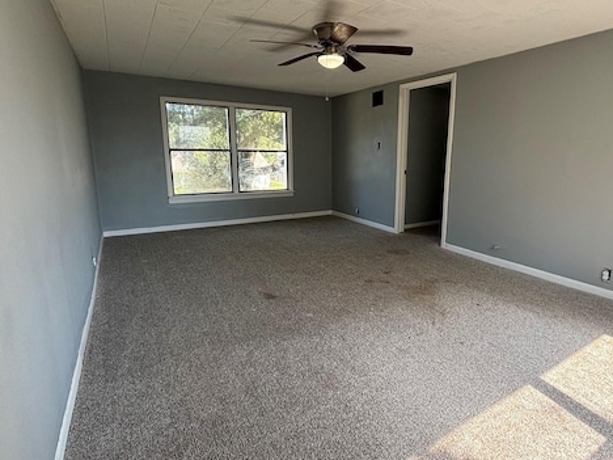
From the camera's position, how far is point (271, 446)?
1.65 metres

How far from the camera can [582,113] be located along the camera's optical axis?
2.99 metres

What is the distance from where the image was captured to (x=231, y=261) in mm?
4301

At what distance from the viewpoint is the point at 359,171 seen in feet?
20.5

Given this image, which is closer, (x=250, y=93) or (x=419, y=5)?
(x=419, y=5)

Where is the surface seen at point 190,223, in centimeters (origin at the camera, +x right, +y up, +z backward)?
(-189, 12, -606)

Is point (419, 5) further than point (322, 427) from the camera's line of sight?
Yes

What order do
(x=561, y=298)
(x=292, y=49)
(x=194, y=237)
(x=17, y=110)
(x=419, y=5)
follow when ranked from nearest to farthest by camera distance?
(x=17, y=110), (x=419, y=5), (x=561, y=298), (x=292, y=49), (x=194, y=237)

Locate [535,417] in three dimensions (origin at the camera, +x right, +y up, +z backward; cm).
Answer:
(116, -95, -171)

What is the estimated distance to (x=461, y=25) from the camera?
2797 mm

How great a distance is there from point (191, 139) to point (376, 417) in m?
5.19

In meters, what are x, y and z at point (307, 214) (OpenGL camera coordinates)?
(0.05, 0.33, -7.03)

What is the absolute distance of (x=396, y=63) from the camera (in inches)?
162

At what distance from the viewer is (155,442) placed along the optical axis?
171cm

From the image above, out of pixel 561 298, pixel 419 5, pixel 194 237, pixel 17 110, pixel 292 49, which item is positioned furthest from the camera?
pixel 194 237

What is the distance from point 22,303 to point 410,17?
2.99 metres

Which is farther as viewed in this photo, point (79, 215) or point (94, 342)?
point (79, 215)

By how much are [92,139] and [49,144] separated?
135 inches

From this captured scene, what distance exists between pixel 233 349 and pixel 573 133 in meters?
3.52

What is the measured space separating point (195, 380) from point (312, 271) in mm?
1966

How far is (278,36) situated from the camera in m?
3.24

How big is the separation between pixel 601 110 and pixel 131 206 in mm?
5983

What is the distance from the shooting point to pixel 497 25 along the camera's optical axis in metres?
2.76
